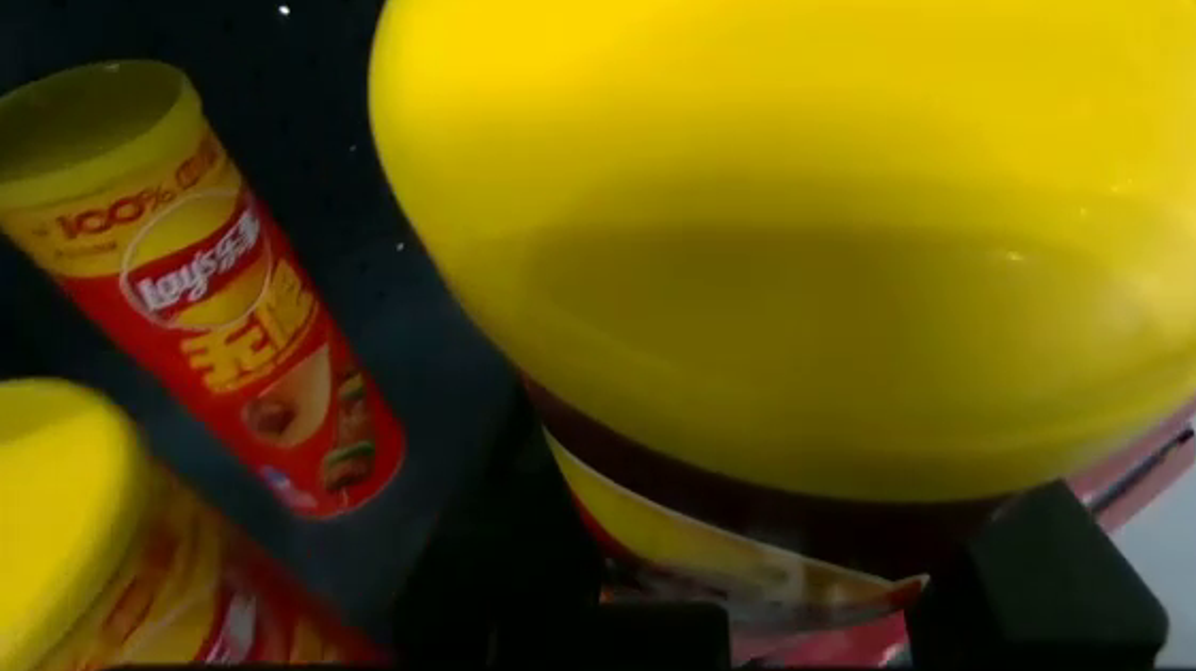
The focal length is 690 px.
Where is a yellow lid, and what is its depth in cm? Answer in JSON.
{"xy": [73, 463], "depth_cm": 11.6}
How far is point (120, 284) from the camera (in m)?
0.221
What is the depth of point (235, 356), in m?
0.257
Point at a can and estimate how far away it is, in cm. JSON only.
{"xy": [135, 216], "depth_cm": 21.2}
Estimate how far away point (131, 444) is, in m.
0.121
